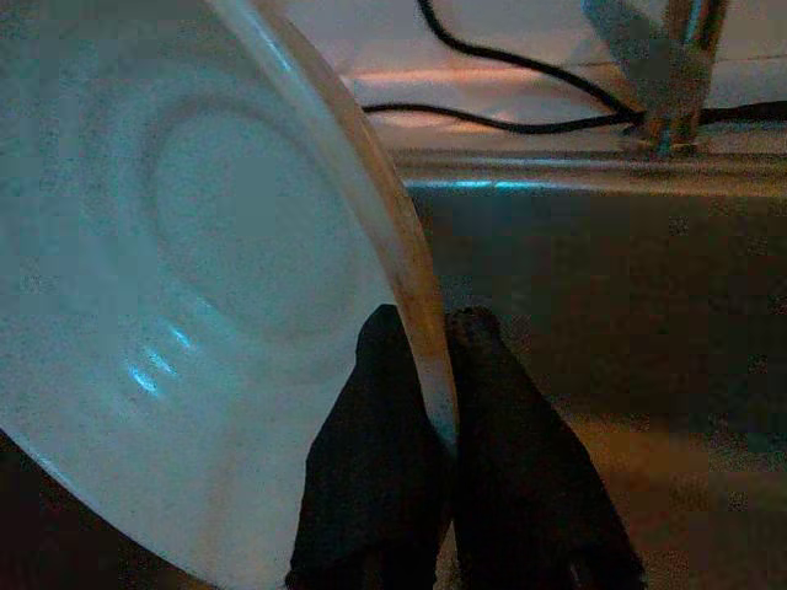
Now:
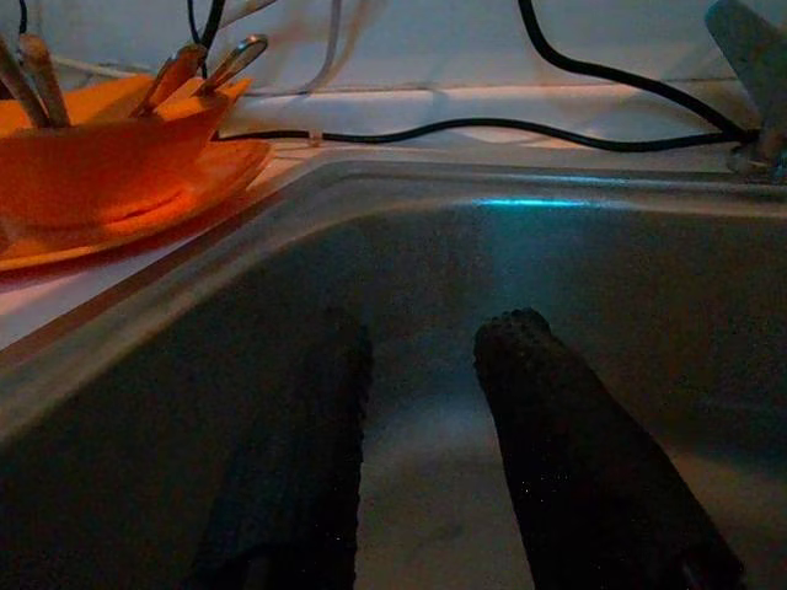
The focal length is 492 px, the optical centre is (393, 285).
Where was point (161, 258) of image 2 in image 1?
hidden
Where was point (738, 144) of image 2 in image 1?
[630, 125]
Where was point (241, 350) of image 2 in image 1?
hidden
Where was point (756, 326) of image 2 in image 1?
[643, 294]
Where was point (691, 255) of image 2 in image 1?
[583, 229]
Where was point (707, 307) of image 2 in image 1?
[600, 278]
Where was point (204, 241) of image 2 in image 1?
hidden
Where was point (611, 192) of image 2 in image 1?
[511, 172]
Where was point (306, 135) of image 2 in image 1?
hidden
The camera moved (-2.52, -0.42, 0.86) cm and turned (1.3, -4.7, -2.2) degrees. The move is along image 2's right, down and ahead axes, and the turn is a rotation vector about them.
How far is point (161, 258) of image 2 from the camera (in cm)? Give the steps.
Same point in image 1: hidden, so can't triangulate
Depth ≈ 22.4 cm
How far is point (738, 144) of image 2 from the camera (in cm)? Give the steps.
Same point in image 1: (630, 125)
Lens distortion: small
Without the rotation = (630, 125) rotated by (-1.3, 4.7, 2.2) degrees = (686, 141)
Disparity in x = 686 − 738 = -52 px
Pixels from centre = 686 − 393 = 293 px
Depth = (focal length × move right − pixels from centre × move ahead) / disparity = (492 × (-2.52) − 293 × 0.86) / (-52) = (-1239.84 − 251.98) / (-52) = -1491.82 / (-52) = 28.7 cm
